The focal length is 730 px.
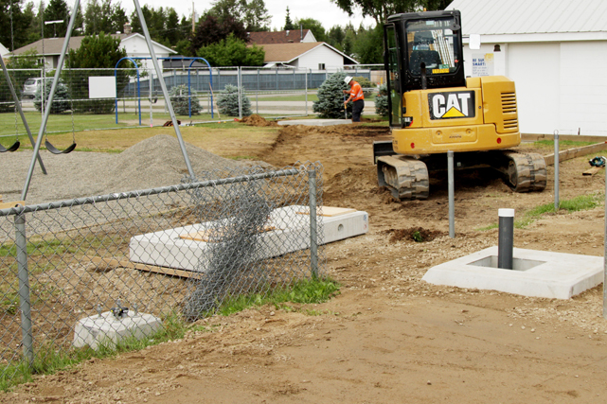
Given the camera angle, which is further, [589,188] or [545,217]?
[589,188]

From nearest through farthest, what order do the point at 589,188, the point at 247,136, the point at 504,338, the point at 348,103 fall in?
1. the point at 504,338
2. the point at 589,188
3. the point at 247,136
4. the point at 348,103

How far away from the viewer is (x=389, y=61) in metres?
13.0

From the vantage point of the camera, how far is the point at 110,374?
16.4ft

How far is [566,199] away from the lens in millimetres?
11948

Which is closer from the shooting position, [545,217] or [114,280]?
[114,280]

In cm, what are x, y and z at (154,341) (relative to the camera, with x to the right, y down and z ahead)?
(-112, 105, 570)

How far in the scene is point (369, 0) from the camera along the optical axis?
205 ft

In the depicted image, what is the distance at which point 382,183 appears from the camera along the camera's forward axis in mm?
13424

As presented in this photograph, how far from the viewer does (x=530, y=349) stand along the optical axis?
16.8ft

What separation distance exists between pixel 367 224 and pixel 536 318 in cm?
446

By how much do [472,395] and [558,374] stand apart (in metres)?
0.68

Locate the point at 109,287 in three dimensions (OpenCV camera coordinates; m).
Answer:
(-2.00, 0.88, 7.77)

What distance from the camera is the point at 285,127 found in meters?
27.1

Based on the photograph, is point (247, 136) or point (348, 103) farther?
point (348, 103)

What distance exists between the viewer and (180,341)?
18.5 ft

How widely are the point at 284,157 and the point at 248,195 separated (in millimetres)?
12270

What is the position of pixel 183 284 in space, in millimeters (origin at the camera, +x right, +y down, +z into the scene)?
(-1278, 876, 7983)

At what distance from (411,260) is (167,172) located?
6.93 m

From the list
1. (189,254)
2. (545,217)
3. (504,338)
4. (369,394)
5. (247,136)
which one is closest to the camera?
(369,394)

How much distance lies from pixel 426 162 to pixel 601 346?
792 centimetres

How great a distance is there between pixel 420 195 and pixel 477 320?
6.31 meters

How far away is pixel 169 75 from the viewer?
4009 cm
